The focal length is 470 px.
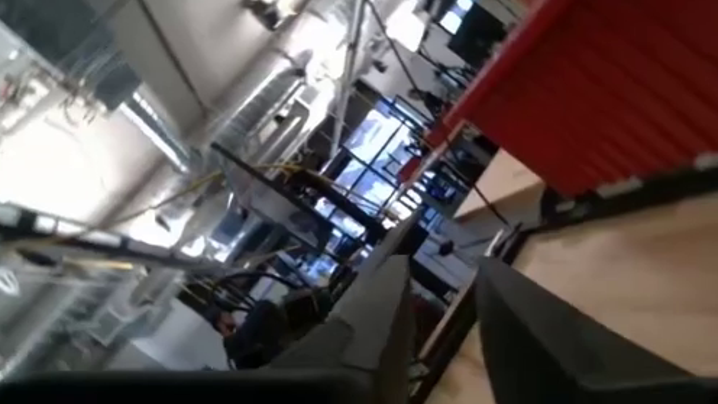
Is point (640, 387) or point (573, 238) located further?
point (573, 238)

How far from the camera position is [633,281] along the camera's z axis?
43.9cm

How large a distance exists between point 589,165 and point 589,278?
13.1 cm

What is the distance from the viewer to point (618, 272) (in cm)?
46.8

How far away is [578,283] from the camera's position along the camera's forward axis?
532 millimetres

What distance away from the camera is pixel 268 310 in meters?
0.687

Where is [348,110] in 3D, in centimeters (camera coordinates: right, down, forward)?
(-11.5, -107.0, 553.4)

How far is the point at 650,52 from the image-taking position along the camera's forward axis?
330 mm

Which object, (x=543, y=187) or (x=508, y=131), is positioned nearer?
(x=508, y=131)

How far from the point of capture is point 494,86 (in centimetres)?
50.5

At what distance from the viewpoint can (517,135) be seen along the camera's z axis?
0.579 meters

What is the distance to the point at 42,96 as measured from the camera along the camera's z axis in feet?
9.563

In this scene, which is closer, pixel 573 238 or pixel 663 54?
pixel 663 54

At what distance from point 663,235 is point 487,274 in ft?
1.443

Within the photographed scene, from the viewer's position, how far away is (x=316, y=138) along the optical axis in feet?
18.243

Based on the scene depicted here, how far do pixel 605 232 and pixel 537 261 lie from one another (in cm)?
14.1

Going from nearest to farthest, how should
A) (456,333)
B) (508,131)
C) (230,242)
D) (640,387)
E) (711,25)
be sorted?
1. (640,387)
2. (711,25)
3. (508,131)
4. (456,333)
5. (230,242)

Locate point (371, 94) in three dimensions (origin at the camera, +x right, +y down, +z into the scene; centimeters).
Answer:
(15.5, -125.5, 549.9)

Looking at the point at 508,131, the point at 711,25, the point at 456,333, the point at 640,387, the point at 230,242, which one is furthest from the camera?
the point at 230,242

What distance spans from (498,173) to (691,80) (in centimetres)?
87.3

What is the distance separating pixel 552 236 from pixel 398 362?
682 millimetres

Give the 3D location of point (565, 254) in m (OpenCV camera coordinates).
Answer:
(0.281, 0.071, 0.617)

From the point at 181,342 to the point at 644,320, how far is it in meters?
5.227
